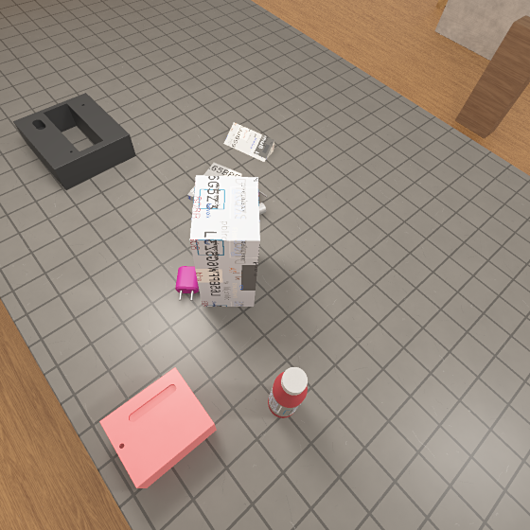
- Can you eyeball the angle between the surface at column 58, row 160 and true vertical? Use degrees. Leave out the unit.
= 90
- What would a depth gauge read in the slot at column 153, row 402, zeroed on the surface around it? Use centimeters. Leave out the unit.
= 0.5
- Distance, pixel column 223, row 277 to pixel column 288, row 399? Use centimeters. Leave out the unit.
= 19.3
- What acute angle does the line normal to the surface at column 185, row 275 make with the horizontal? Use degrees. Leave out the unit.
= 89
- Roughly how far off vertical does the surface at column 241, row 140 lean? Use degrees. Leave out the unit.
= 55
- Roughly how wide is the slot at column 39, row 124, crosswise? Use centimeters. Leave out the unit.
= 1.8
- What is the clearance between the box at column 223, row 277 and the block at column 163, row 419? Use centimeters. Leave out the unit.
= 12.1
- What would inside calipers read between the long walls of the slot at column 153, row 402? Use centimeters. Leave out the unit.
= 1.2
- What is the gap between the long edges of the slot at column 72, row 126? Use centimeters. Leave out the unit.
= 5.2
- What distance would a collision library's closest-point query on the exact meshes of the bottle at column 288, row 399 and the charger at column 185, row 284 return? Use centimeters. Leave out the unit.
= 19.5
